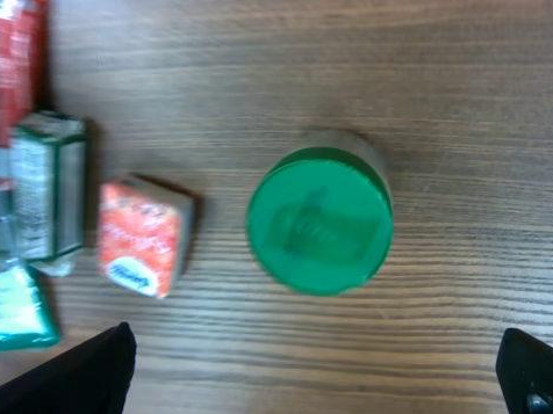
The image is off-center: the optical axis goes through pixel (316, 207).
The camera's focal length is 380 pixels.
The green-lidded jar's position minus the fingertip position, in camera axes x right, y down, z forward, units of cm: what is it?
(0.3, -3.2, 6.8)

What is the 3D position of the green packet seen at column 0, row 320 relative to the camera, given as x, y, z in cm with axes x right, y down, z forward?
(-26.4, 9.5, 31.3)

